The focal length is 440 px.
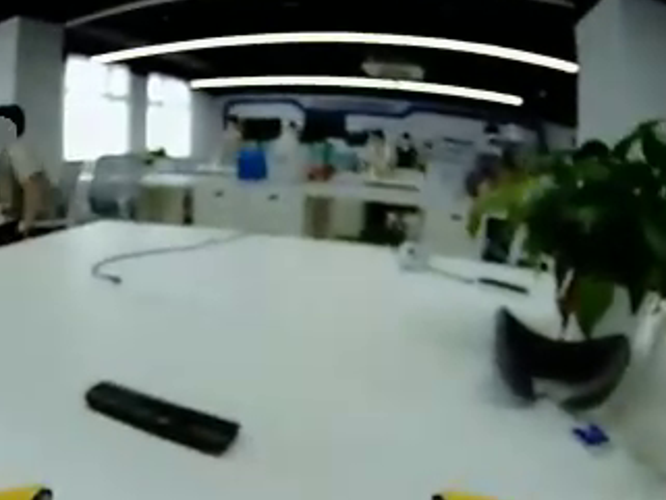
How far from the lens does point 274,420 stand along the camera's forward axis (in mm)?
377

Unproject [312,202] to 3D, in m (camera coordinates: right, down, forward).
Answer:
(-0.140, -0.333, 3.081)

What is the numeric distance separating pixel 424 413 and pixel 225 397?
20.0cm

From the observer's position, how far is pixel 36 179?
1.928 m

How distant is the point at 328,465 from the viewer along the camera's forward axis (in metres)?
0.321

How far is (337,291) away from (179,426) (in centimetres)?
47.3

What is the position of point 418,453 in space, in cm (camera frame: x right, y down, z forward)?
(8.0, 17.1, 34.8)

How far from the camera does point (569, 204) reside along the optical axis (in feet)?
1.566

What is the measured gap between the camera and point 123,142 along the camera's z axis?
16.426 feet

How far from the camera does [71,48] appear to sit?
4026mm

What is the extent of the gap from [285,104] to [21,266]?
4890mm

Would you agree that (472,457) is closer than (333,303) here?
Yes

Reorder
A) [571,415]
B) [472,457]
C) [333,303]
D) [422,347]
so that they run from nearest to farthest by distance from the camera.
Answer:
[472,457] → [571,415] → [422,347] → [333,303]

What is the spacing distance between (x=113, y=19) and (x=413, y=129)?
3731 mm

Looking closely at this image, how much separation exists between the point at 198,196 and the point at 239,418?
2722 millimetres

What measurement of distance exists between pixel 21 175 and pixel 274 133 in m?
3.587

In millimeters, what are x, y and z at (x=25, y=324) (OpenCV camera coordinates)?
(-416, 99, 490)

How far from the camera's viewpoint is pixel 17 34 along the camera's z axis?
288.0 centimetres

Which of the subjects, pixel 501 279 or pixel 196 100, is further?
pixel 196 100

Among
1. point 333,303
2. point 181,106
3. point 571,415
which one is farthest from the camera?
point 181,106

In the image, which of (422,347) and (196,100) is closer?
(422,347)

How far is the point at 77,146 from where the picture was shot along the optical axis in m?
4.286

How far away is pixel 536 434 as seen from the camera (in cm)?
38.3
